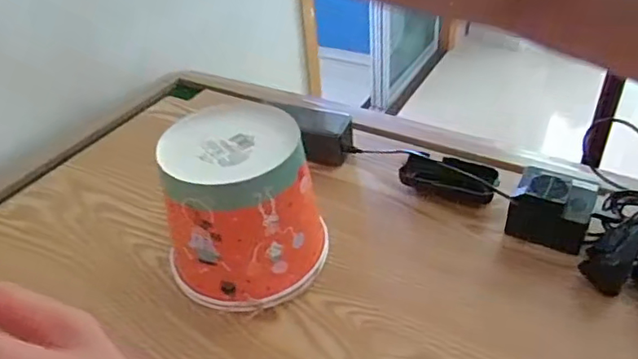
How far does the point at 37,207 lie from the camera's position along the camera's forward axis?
0.667 meters

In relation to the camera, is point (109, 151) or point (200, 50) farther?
point (200, 50)

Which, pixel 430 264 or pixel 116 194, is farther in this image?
pixel 116 194

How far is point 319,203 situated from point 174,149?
203mm

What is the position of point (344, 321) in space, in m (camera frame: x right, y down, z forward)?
(0.023, 0.131, 0.506)

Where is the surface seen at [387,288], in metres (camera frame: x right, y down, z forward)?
(0.067, 0.106, 0.532)

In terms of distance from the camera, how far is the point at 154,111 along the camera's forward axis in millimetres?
834

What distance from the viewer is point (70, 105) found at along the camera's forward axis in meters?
0.846

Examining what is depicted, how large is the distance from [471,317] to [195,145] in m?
0.298

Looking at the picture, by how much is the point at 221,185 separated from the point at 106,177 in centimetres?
31.3

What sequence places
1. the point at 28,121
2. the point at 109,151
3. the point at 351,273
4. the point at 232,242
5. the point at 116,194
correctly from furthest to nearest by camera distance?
the point at 28,121
the point at 109,151
the point at 116,194
the point at 351,273
the point at 232,242

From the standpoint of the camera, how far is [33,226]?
0.639 metres

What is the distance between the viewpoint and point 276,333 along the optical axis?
1.641 feet

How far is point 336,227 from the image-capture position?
60.8 cm

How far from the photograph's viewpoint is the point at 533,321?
0.493m

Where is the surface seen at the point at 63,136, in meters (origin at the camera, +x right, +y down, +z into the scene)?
(-0.401, -0.068, 0.870)

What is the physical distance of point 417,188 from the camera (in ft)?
2.078

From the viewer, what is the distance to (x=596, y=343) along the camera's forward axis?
471mm

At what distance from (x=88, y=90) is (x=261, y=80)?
0.266 m

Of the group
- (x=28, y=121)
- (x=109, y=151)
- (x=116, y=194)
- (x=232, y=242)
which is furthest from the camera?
(x=28, y=121)

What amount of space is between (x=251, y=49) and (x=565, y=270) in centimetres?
56.0

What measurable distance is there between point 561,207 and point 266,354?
1.065ft
